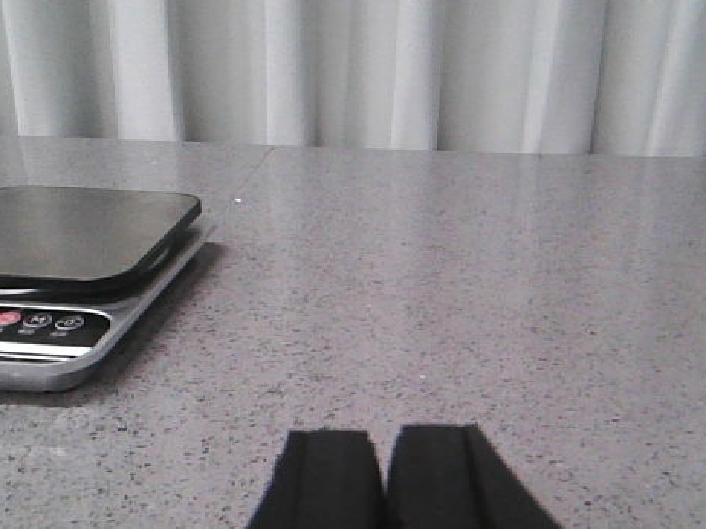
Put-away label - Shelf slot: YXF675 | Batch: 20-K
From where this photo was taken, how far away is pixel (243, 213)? ~56.7 centimetres
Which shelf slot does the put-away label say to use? The label says shelf slot YXF675.
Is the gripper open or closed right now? It looks closed or very nearly so, with only a thin gap between its fingers.
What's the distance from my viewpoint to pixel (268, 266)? ~46.5 centimetres
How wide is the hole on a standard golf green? 4.25 inches (about 10.8 cm)
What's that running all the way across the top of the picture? A pale, curtain-like backdrop with vertical folds
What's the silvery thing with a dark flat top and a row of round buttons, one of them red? It looks like a digital kitchen scale.
